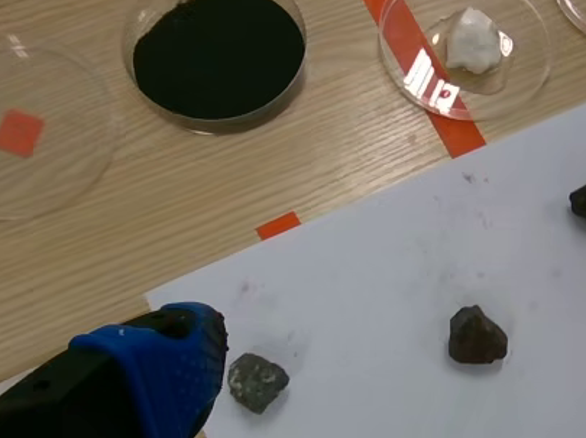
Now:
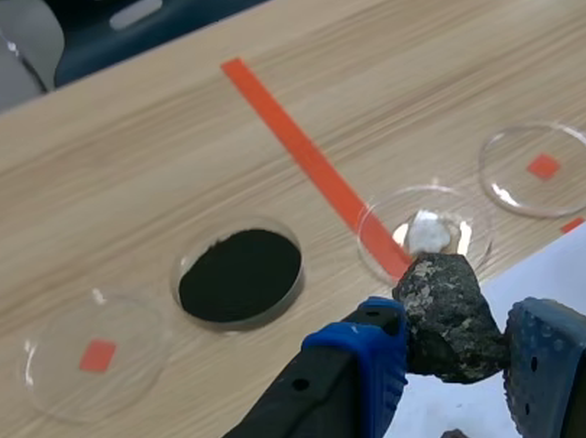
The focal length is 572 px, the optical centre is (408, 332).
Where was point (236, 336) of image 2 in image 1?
[209, 137]
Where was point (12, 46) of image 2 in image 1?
out of view
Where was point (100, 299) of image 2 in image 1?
[20, 52]
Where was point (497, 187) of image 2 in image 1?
out of view
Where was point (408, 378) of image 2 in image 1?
[424, 230]
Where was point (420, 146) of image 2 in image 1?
out of view
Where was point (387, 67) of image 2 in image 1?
out of view
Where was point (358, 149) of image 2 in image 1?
out of view
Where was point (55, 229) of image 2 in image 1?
out of view
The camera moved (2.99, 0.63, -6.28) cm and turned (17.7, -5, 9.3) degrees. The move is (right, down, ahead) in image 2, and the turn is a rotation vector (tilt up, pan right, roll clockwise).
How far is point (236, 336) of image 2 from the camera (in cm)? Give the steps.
In image 1: (209, 137)
Lens distortion: small
Without the rotation = (209, 137) rotated by (-17.7, 5, -9.3) degrees = (258, 351)
Disparity in x = 258 - 236 = 22 px
Pixels from centre = 258 - 408 = -150 px
Depth = (focal length * move right - pixels from centre * move ahead) / disparity = (572 * 2.99 - (-150) * (-6.28)) / 22 = (1710.28 - 942) / 22 = 768.28 / 22 = 34.9 cm
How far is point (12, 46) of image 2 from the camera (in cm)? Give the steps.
In image 1: out of view, so can't triangulate
Depth: about 89.1 cm
